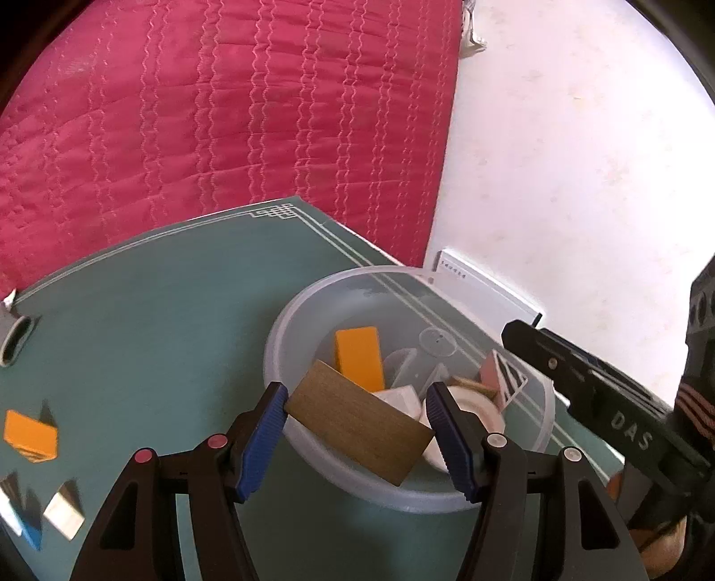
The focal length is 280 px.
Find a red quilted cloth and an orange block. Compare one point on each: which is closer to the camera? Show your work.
Red quilted cloth: at (227, 132), depth ≈ 36.9 cm
Orange block: at (358, 359), depth ≈ 19.2 cm
Depths: 19.2 < 36.9
Closer to the camera: orange block
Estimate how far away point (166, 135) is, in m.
0.301
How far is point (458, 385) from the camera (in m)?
0.188
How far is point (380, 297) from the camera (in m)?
0.278
